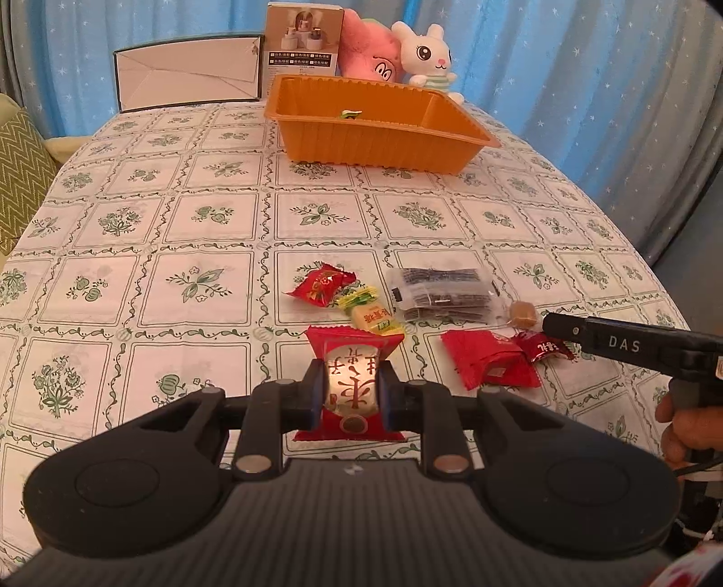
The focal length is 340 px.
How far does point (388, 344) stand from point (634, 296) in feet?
1.21

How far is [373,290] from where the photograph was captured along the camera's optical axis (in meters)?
0.25

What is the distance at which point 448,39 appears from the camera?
2.116 ft

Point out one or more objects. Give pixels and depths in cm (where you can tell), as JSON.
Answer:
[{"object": "white card", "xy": [187, 72], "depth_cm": 45.0}, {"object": "yellow candy", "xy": [372, 316], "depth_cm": 22.7}, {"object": "red candy", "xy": [323, 284], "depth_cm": 23.2}, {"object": "orange tray", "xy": [374, 149], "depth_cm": 36.3}, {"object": "zigzag cushion", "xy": [17, 180]}, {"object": "caramel", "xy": [524, 311], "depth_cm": 25.2}]

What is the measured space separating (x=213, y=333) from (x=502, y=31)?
97.7 centimetres

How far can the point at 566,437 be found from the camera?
61 millimetres

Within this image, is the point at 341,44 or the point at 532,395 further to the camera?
the point at 341,44

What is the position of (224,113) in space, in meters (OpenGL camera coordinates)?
(-0.208, 0.280, -0.469)

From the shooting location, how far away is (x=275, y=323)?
227mm

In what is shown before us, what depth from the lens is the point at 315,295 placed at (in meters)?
0.23

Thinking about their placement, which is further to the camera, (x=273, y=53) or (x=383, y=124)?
(x=273, y=53)

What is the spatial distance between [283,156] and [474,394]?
1.098 feet

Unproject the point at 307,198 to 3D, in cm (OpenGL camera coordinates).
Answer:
(-4.7, 8.8, -33.1)

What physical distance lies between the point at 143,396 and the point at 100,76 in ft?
3.86

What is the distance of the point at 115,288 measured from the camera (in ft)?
0.72

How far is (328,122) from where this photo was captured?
1.022ft

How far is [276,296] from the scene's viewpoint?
242 mm
